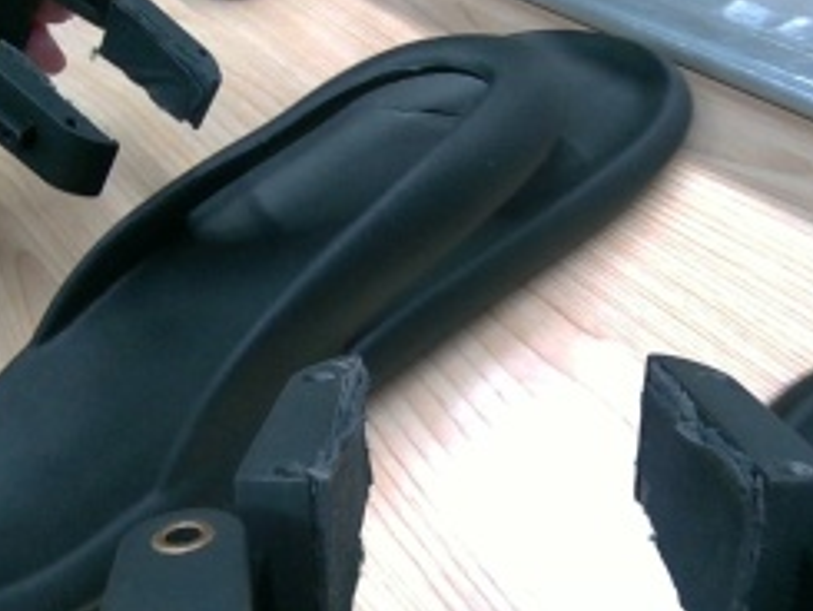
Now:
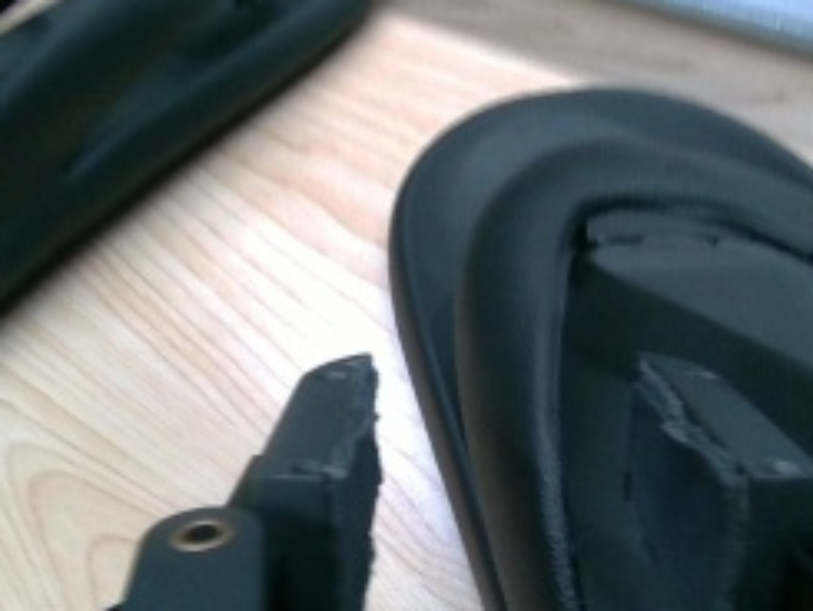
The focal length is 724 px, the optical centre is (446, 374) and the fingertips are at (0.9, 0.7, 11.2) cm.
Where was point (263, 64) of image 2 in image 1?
[564, 223]
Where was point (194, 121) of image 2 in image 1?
[484, 286]
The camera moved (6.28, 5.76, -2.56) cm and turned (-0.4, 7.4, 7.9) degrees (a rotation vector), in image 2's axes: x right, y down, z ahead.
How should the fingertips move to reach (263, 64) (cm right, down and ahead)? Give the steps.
Match in image 1: (564, 223)
Lens distortion: small
With the camera's turn undone = (564, 223) rotated by (0.4, -7.4, -7.9) degrees = (448, 211)
Shift in x = 448 - 263 = 185 px
Pixels from centre = 448 - 446 = 2 px
Depth = (focal length * move right - pixels from centre * move ahead) / shift = (724 * 6.28 - 2 * (-2.56)) / 185 = (4546.72 - (-5.12)) / 185 = 4551.84 / 185 = 24.6 cm
Right of the camera = (x - centre x) * depth / focal length = (263 - 446) * 24.6 / 724 = -6.2 cm
Down from the camera = (y - centre y) * depth / focal length = (64 - 374) * 24.6 / 724 = -10.5 cm
Offset = (right, down, depth) - fingertips = (-6.2, -10.5, 24.6) - (0.9, 0.7, 11.2) = (-7.1, -11.2, 13.4) cm
If I closed now, would that point be between the fingertips? no
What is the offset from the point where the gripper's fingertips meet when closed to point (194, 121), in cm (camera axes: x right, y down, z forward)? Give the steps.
Match in image 1: (484, 286)
Lens distortion: small
With the camera's turn undone = (484, 286) rotated by (0.4, -7.4, -7.9) degrees = (378, 283)
Shift in x = 378 - 194 = 184 px
Pixels from centre = 378 - 446 = -68 px
Depth = (focal length * move right - pixels from centre * move ahead) / shift = (724 * 6.28 - (-68) * (-2.56)) / 184 = (4546.72 - 174.08) / 184 = 4372.64 / 184 = 23.8 cm
Right of the camera = (x - centre x) * depth / focal length = (194 - 446) * 23.8 / 724 = -8.3 cm
Down from the camera = (y - centre y) * depth / focal length = (121 - 374) * 23.8 / 724 = -8.3 cm
Offset = (right, down, depth) - fingertips = (-8.3, -8.3, 23.8) - (0.9, 0.7, 11.2) = (-9.2, -9.0, 12.6) cm
If I closed now, would that point be between the fingertips? no
